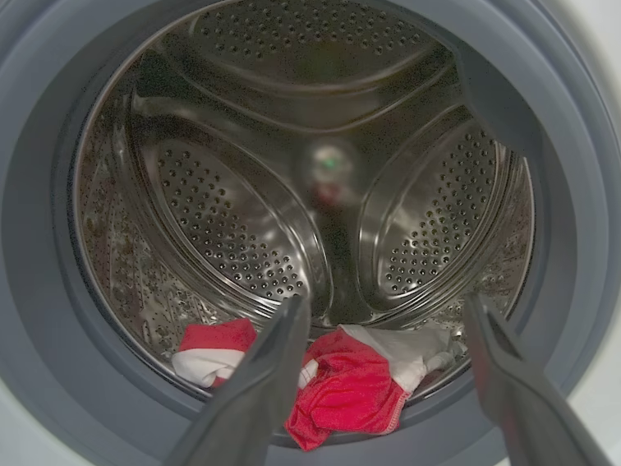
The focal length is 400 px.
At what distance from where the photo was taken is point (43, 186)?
0.727 ft

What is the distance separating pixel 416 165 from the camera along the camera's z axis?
47.6 centimetres

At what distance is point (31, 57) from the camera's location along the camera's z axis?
0.562 ft

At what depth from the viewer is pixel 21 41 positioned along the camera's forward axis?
16.9 cm

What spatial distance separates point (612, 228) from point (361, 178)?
0.360 metres

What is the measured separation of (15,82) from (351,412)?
0.274m

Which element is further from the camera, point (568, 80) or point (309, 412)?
point (309, 412)

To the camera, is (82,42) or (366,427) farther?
(366,427)

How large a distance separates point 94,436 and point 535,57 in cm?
30.7

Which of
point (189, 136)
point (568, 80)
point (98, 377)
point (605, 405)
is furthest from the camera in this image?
point (189, 136)

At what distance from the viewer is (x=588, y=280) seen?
7.19 inches

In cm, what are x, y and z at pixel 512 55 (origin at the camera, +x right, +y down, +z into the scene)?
(7.9, -7.1, 14.8)

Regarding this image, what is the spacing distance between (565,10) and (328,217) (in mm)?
421

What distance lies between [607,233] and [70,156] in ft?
0.923

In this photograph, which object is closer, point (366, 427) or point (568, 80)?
point (568, 80)

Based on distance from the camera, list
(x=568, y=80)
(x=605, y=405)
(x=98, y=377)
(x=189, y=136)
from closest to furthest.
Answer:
(x=568, y=80), (x=605, y=405), (x=98, y=377), (x=189, y=136)

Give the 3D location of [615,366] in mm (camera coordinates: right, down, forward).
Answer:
(176, 78, 203)

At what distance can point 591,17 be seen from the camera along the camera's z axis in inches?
5.52

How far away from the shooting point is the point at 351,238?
1.826 ft

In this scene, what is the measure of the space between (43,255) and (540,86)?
0.258 metres

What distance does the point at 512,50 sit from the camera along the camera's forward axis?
0.147 meters

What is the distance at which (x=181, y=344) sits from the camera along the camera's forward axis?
0.336 metres

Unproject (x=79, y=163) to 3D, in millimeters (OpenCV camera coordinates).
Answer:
(-132, -40, 256)
